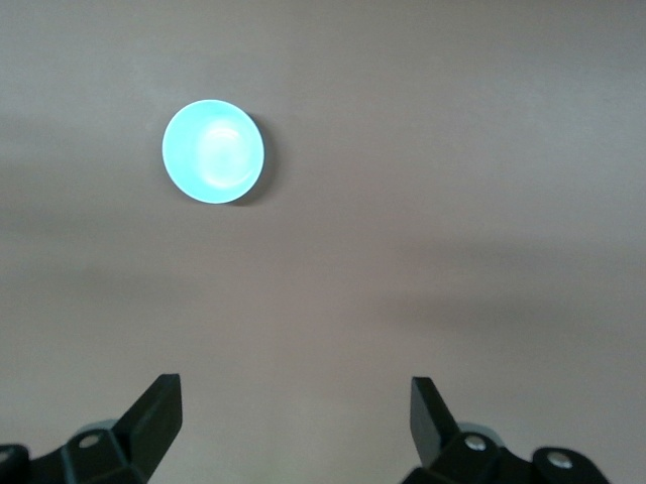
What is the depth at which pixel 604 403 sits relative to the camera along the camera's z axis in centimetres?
55.0

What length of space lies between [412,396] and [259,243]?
0.398 m

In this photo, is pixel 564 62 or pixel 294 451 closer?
pixel 564 62

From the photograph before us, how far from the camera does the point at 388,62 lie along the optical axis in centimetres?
46.6

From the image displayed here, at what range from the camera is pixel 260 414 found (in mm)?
580

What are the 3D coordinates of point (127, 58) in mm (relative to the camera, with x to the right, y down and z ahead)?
(-244, -228, 476)

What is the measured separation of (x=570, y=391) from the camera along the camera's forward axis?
54.8 centimetres

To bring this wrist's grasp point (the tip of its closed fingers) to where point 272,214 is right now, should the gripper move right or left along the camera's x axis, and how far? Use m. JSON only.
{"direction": "left", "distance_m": 0.059}

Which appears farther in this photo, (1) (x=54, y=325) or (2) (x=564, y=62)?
(1) (x=54, y=325)

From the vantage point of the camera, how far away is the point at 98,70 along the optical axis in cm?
48.1

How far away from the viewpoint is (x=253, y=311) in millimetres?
543

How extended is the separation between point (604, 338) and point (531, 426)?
0.532 feet

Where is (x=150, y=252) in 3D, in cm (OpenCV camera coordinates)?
(-23.8, 1.2, 53.0)

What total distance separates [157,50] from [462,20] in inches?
14.44

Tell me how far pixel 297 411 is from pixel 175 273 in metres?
0.268

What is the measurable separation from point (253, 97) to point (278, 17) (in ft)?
0.313

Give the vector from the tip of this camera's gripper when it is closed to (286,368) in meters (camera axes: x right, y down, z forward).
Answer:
(-0.046, 0.120, 0.396)

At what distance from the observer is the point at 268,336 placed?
0.550 meters

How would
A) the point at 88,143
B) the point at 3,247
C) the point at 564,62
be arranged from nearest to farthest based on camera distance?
the point at 564,62
the point at 88,143
the point at 3,247

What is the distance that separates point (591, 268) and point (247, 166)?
468 mm

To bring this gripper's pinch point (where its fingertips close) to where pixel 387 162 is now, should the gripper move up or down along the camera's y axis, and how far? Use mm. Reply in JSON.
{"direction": "up", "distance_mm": 161}

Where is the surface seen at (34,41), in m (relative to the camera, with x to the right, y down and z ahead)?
(-0.357, -0.248, 0.476)

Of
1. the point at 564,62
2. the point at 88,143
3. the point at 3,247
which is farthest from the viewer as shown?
the point at 3,247

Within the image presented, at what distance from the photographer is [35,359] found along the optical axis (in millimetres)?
573

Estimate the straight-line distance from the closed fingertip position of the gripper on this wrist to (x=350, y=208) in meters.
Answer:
0.361

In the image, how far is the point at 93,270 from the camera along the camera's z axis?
0.539 m

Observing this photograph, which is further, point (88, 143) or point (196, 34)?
point (88, 143)
